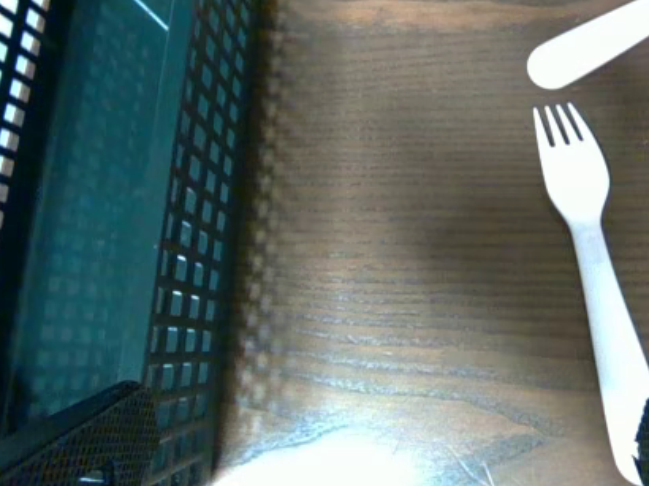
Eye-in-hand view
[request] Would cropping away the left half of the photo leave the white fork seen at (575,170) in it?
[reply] Yes.
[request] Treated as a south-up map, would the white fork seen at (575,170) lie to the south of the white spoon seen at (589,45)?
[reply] No.
